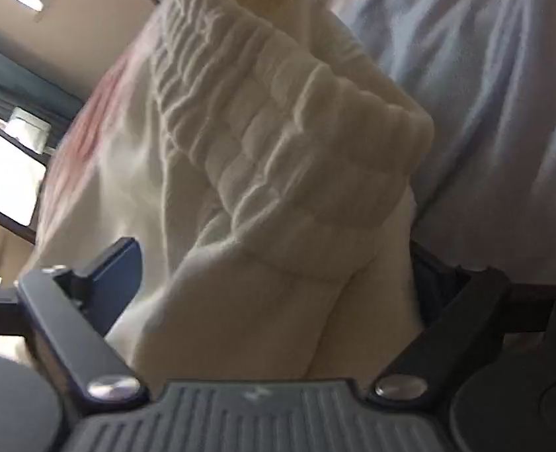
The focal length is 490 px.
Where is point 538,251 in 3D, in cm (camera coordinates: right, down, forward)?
(8.2, 1.1, 14.1)

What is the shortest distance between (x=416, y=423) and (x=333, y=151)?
0.062 m

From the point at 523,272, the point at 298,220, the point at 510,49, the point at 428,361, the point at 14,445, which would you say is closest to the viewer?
the point at 14,445

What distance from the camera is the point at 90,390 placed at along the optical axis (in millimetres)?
60

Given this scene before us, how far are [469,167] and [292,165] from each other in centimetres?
9.8

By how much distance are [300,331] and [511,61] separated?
13.2cm

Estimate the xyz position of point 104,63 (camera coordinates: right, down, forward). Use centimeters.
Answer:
(-70.3, -63.6, 181.7)

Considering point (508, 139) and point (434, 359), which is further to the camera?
point (508, 139)

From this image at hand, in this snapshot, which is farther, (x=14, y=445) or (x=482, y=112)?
(x=482, y=112)

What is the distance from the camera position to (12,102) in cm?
178.5

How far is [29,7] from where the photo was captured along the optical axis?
62.96 inches

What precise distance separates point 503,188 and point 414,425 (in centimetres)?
12.6

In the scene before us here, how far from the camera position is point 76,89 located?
6.212ft

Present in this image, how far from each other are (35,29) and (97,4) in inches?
11.96

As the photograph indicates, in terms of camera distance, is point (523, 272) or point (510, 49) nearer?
point (523, 272)

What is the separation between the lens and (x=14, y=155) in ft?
4.924

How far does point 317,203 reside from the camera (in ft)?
0.346

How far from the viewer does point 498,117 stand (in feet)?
0.553

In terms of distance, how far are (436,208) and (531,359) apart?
0.124 metres

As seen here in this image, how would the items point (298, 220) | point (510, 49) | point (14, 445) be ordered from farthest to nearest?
1. point (510, 49)
2. point (298, 220)
3. point (14, 445)

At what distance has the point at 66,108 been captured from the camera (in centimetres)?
188.1

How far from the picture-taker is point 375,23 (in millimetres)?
249

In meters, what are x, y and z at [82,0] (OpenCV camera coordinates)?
(-0.738, -0.822, 1.602)
